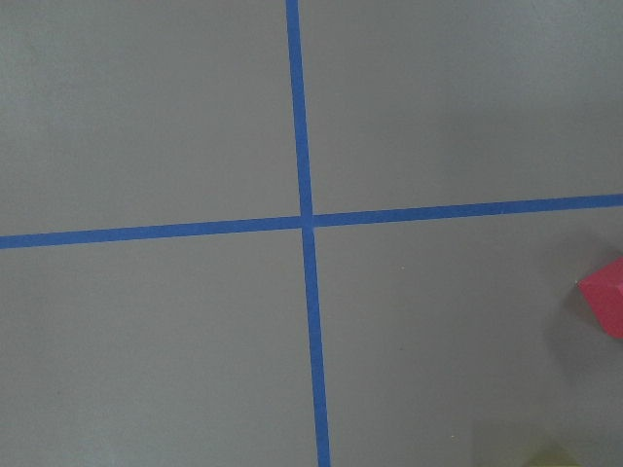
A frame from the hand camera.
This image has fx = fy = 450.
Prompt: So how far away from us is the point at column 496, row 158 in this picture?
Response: 36.9cm or so.

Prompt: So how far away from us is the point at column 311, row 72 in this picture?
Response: 36.9cm or so.

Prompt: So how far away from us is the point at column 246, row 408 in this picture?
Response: 36.3cm or so.

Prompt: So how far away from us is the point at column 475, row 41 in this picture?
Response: 37.1cm or so.

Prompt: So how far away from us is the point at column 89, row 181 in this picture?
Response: 36.5cm or so.

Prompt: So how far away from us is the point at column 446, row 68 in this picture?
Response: 37.0cm or so.

